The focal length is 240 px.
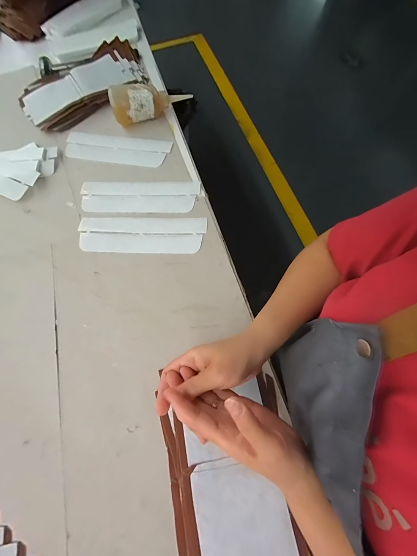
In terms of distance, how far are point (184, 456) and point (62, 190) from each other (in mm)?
503

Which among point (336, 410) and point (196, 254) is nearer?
point (336, 410)

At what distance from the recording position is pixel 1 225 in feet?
1.442

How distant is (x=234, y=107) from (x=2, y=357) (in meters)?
2.111

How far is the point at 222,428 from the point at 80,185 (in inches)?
19.41

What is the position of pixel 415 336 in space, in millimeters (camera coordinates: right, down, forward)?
(141, 40, 162)

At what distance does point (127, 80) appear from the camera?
1.795ft

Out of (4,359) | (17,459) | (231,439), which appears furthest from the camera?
(4,359)

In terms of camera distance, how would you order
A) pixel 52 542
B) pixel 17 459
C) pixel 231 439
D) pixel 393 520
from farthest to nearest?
pixel 17 459
pixel 52 542
pixel 231 439
pixel 393 520

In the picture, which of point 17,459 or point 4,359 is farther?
point 4,359

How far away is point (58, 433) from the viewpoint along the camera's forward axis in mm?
326

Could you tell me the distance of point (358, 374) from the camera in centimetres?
18.5

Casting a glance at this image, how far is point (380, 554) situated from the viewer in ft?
0.520

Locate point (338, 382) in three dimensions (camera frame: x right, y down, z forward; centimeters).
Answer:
(10.9, 8.7, 19.8)

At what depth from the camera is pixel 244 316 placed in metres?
0.357

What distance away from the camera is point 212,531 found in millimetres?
272

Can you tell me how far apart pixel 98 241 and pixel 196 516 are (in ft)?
1.356

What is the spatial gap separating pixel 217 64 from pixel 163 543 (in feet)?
9.089

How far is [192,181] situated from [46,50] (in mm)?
586

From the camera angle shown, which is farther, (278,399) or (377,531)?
(278,399)

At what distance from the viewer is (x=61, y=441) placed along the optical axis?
12.69 inches

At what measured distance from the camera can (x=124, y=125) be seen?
50.8 cm

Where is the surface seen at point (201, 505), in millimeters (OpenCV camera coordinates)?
(-9, 266, 278)
